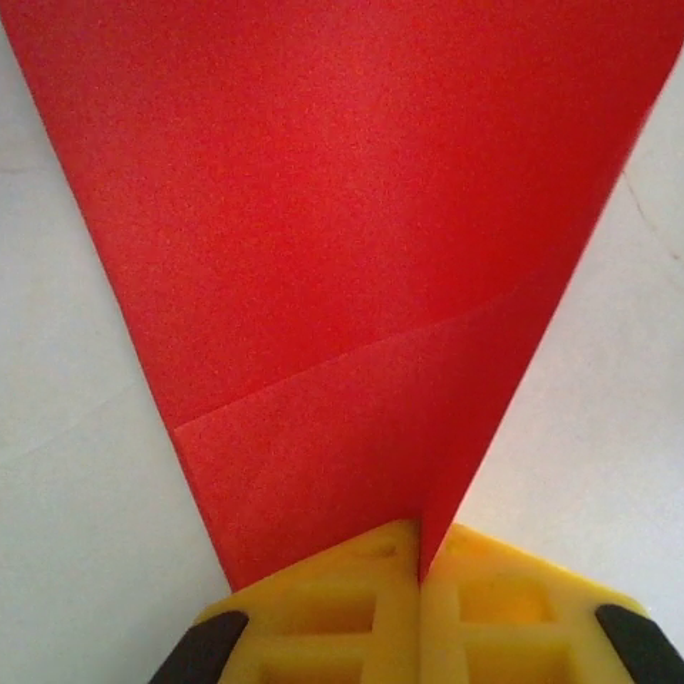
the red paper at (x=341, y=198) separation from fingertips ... 6 centimeters.
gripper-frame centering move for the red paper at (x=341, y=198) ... Left by 1 centimeter, up by 5 centimeters.
